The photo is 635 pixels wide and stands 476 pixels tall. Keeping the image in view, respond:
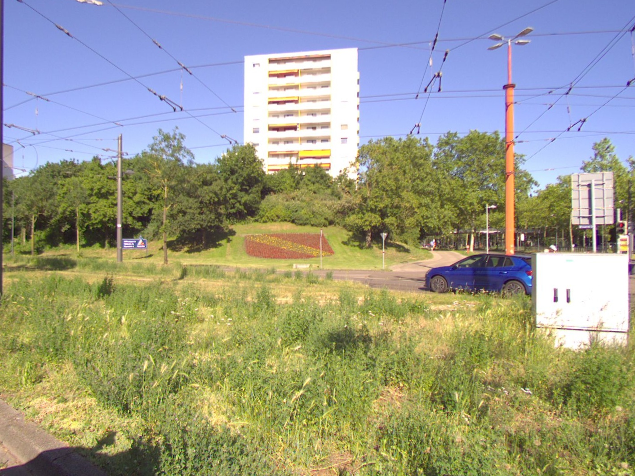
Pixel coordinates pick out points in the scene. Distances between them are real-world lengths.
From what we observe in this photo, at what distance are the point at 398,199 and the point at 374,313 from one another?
38270 mm

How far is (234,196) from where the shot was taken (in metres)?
50.7

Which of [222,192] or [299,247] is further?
[299,247]

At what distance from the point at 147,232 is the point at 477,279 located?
45.5 metres

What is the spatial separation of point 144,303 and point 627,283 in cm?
743

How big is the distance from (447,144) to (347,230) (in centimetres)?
3319

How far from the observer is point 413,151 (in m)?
75.2

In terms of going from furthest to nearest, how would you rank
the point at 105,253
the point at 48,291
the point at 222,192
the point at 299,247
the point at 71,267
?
1. the point at 105,253
2. the point at 299,247
3. the point at 222,192
4. the point at 71,267
5. the point at 48,291

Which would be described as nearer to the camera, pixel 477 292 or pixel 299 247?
pixel 477 292

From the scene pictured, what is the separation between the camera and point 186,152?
78.2 ft

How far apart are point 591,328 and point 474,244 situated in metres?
73.7

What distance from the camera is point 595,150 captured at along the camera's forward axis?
58.2 m

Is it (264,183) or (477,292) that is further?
(264,183)

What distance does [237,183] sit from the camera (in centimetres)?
5181

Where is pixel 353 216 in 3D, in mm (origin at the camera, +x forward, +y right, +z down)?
(53950, 4151, -2521)

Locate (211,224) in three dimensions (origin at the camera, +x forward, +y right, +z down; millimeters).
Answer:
(44018, -10645, -1282)

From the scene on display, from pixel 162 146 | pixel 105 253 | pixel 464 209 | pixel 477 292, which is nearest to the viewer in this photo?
pixel 477 292

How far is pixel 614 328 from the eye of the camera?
681 cm

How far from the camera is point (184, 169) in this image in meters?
24.3

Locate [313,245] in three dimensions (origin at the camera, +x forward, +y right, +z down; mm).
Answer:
(47619, -472, 805)

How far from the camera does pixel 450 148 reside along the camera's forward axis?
77699mm

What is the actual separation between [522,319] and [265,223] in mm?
47772

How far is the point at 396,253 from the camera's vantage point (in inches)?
1972
